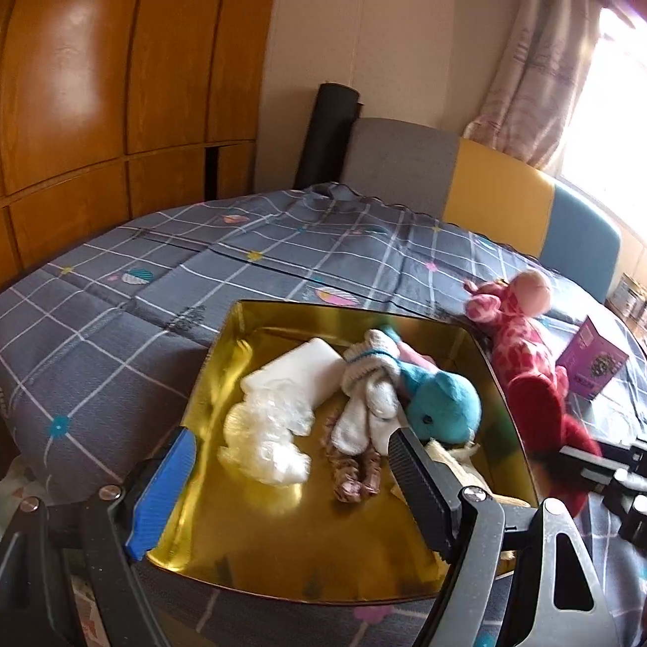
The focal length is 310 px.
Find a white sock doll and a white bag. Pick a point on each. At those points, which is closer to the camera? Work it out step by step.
White sock doll: at (368, 398), depth ≈ 24.6 cm
White bag: at (264, 438), depth ≈ 21.2 cm
Depths: 21.2 < 24.6
Closer: white bag
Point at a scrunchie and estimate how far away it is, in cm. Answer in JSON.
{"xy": [353, 474], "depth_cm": 22.1}
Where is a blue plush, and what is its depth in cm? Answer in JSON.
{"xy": [443, 402], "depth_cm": 22.1}
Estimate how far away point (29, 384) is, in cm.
25.9
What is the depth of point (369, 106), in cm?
91.2
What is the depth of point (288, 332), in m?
0.35
